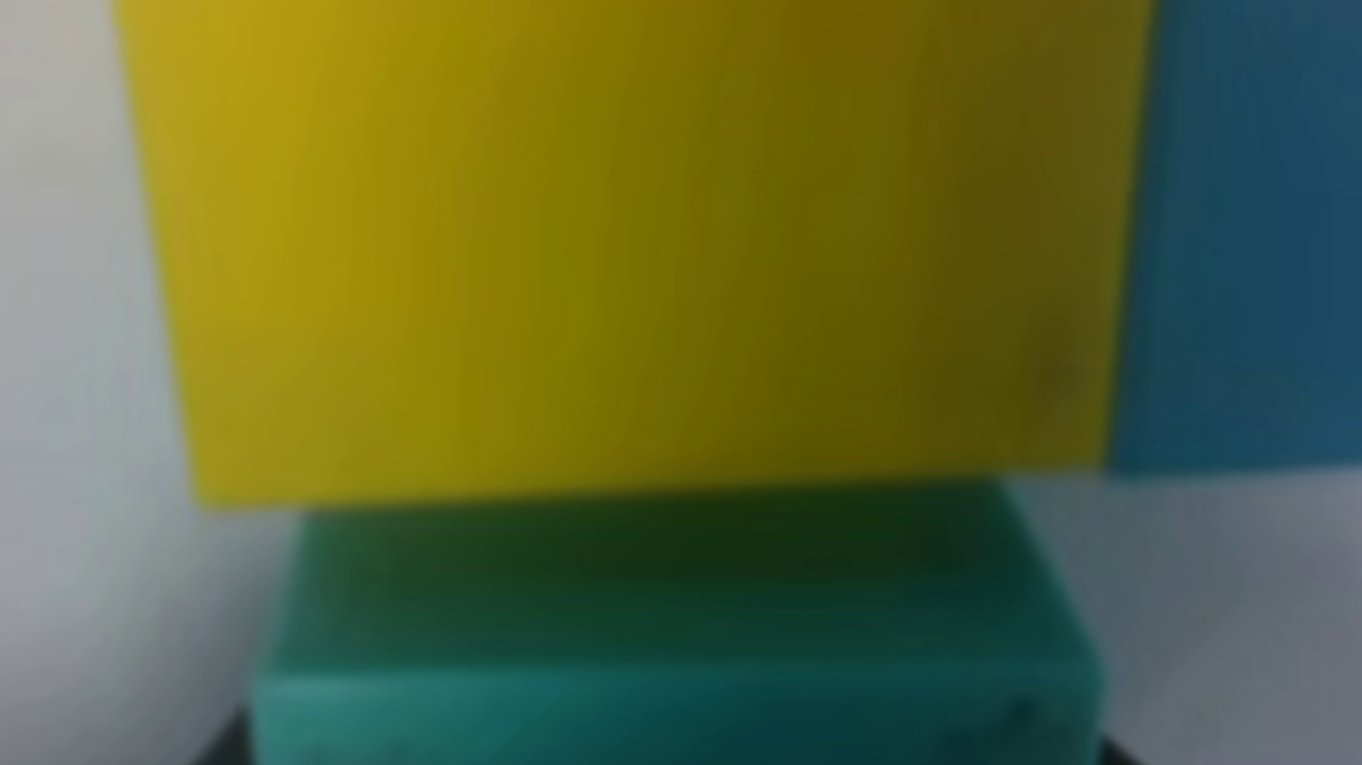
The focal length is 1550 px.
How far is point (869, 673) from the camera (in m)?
0.080
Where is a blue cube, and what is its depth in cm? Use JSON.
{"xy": [1278, 133], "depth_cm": 7.3}
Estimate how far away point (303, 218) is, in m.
0.070
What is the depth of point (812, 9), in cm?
6.8
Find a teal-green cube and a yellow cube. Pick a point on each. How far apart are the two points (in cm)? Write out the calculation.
Teal-green cube: pixel (673, 730), depth ≈ 8.1 cm
Yellow cube: pixel (618, 86), depth ≈ 6.9 cm
Offset across the image ≈ 3.2 cm
Depth offset = 8.1 − 6.9 = 1.2 cm
Straight-line distance = √(offset across the image² + depth offset²) = √(3.2² + 1.2²) = 3.4 cm
